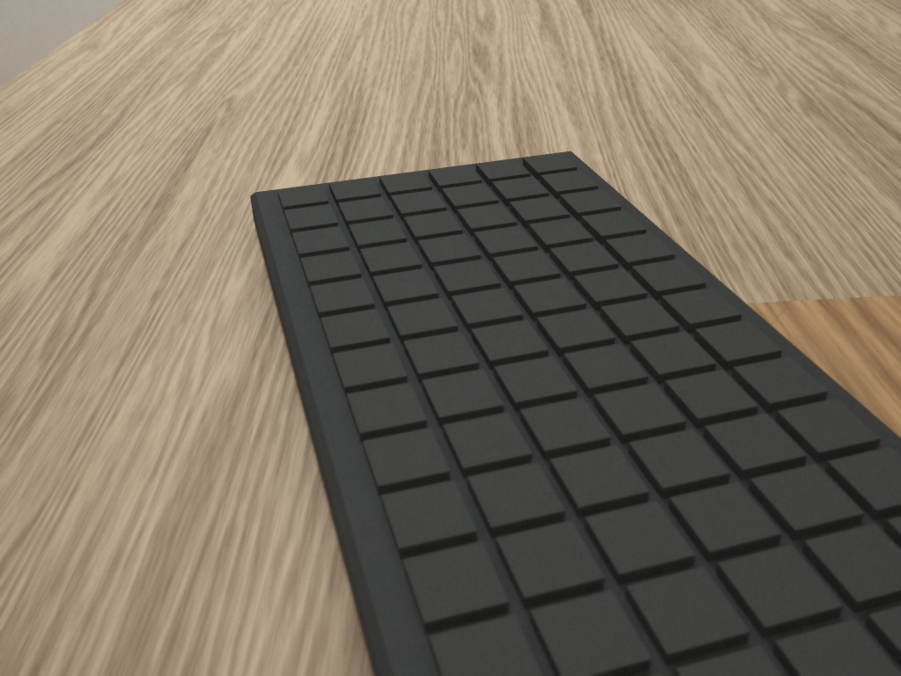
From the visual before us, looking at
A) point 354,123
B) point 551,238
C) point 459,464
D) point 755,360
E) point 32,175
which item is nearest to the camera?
point 459,464

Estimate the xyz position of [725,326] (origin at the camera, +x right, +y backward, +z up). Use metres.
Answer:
(0.074, -0.244, 0.003)

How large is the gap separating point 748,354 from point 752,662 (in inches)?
3.82

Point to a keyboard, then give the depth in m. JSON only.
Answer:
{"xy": [574, 438], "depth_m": 0.204}

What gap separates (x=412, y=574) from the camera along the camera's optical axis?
171 mm

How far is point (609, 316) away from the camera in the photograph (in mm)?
249

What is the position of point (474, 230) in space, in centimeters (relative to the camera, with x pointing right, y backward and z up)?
(0.8, -29.9, 3.6)

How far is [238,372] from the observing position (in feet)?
0.853

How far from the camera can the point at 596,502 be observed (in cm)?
18.7

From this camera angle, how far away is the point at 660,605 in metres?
0.164

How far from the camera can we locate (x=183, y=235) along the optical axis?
338 mm

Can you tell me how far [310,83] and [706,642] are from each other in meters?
0.410

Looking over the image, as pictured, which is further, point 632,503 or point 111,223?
point 111,223

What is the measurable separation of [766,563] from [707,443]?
1.57 inches

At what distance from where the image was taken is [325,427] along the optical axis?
21.5 cm

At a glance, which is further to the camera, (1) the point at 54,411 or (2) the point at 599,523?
(1) the point at 54,411

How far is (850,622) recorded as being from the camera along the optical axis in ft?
0.523

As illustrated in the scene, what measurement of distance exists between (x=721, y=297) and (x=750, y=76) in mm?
283
